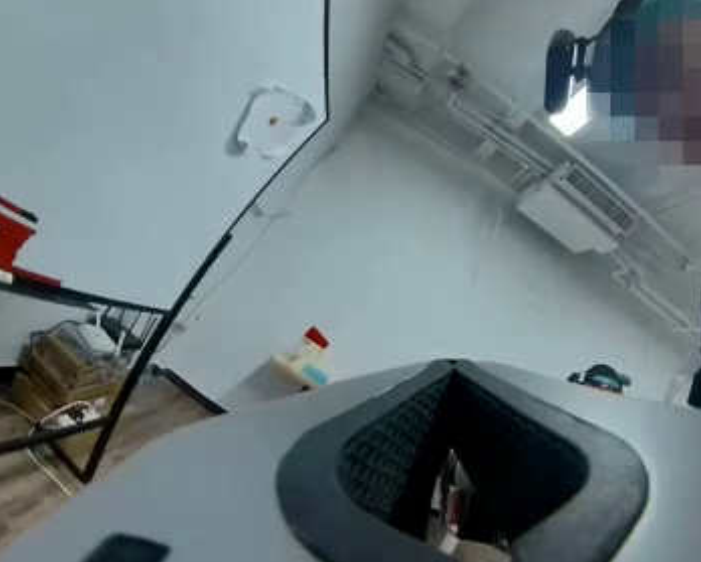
A string stretched from the point at <218, 387> to the point at <518, 285> would measure 8.7 feet.
From where the picture was taken, the point at <218, 387> is about 7.9 feet away.
In the comparison between the point at <601, 234> and the point at <506, 220>, the closer to the camera is the point at <601, 234>.
The point at <458, 158> and the point at <683, 278> are 9.5 feet apart.
The distance between the lens and the point at <683, 278> is 6.7 feet.
The range from the camera to the point at <393, 345> is 8.1 feet.
Measured from the camera, the point at <458, 158> is 8.7 feet away.
From the lens, the point at <518, 285> is about 8.4 feet away.
